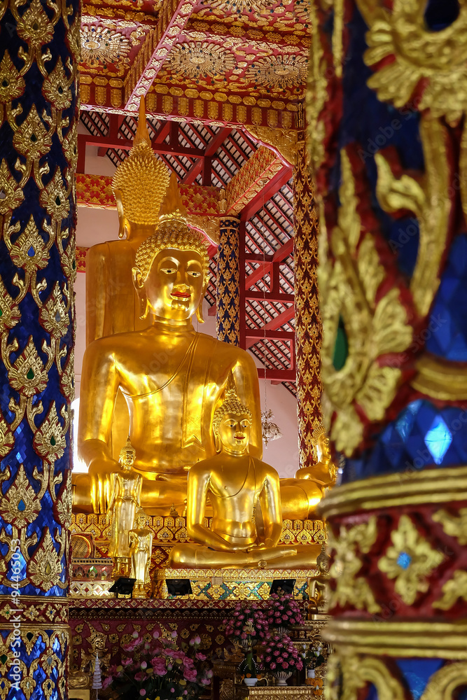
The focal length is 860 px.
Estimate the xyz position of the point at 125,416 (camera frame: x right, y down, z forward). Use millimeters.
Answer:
(-764, 474, 6074)

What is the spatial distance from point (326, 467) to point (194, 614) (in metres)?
2.03

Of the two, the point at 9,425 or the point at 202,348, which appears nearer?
the point at 9,425

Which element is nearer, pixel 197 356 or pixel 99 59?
pixel 197 356

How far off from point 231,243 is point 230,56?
10.8 feet

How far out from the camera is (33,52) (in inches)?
107

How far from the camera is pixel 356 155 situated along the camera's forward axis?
534 millimetres

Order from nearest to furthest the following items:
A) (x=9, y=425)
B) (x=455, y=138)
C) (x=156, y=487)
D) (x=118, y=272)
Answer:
(x=455, y=138)
(x=9, y=425)
(x=156, y=487)
(x=118, y=272)

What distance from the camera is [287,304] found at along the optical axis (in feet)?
44.5

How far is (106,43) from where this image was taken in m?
6.75

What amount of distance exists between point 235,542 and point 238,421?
669 millimetres

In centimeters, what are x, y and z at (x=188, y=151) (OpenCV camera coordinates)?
(-59, -262, 1131)

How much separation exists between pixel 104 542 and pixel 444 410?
453cm

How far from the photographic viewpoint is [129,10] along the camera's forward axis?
21.2 feet

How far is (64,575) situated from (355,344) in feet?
7.04

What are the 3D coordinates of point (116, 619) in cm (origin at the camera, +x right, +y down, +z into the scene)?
(-50, 115, 367)

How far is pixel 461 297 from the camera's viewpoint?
47cm

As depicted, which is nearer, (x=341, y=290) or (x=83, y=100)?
(x=341, y=290)

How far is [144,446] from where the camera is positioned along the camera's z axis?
5539mm

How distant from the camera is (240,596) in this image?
4.32m

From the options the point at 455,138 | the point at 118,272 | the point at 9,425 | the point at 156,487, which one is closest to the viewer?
the point at 455,138

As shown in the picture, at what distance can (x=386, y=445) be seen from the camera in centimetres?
49

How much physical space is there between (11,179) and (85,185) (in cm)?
731
